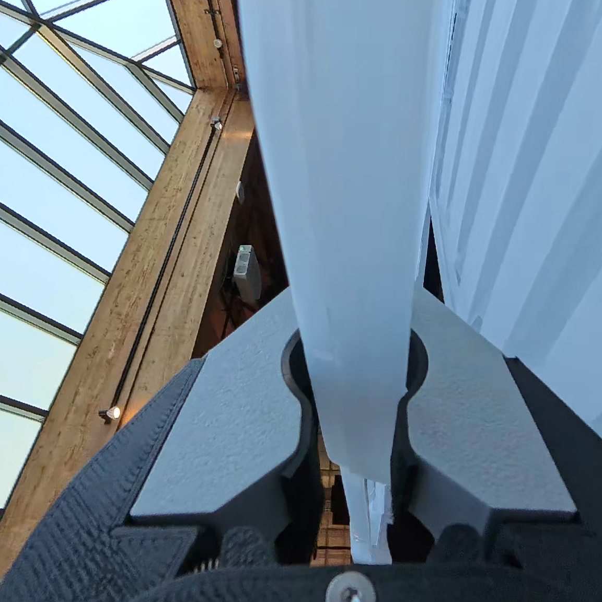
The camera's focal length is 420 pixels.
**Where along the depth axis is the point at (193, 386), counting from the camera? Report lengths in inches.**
3.6 in

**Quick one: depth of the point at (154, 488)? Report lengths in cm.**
7.1 cm

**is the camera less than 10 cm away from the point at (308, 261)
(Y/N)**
Y

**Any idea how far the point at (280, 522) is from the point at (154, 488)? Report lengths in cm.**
2.2 cm

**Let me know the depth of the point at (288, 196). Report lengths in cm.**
6.5 cm

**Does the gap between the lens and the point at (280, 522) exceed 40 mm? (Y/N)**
Y

